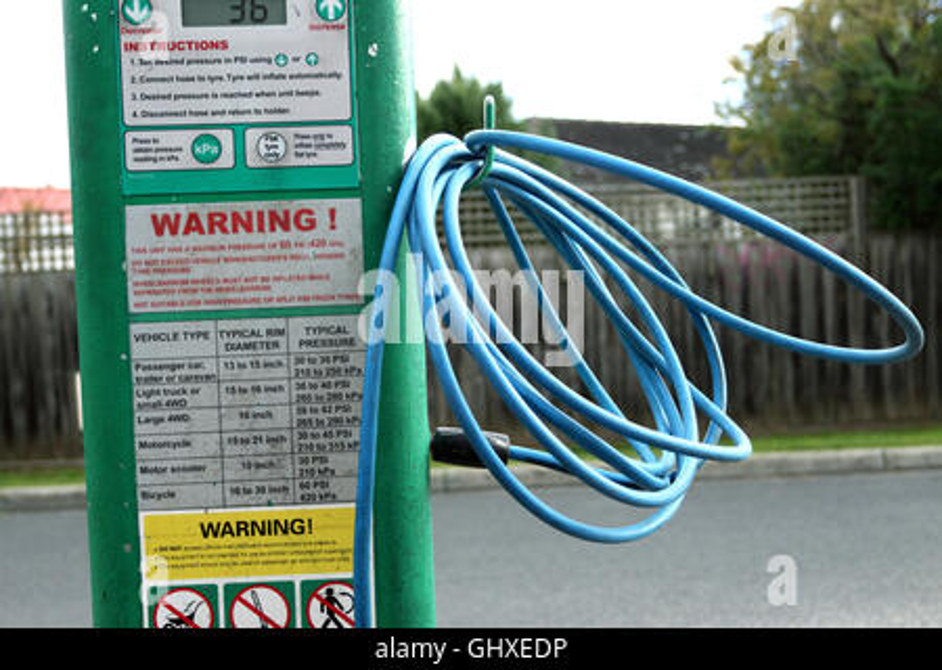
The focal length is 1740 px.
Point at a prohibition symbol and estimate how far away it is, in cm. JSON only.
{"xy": [260, 608], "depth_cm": 199.7}
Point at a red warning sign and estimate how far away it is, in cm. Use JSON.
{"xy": [243, 254], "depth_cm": 194.7}
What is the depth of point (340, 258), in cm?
195.6
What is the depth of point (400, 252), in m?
1.955
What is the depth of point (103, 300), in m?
1.952
